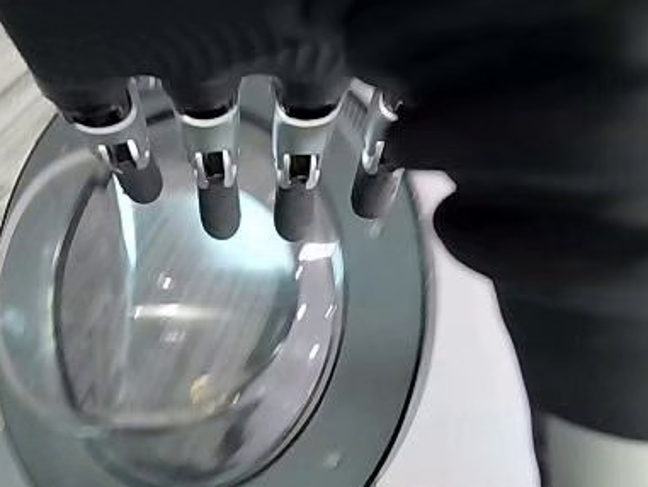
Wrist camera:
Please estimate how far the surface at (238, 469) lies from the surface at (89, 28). Approx. 33.9 centimeters.
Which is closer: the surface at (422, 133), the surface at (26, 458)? The surface at (422, 133).
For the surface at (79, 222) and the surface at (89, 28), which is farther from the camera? The surface at (79, 222).
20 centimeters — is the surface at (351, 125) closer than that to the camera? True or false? False.
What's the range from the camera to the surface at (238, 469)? Approx. 35.9 centimeters.
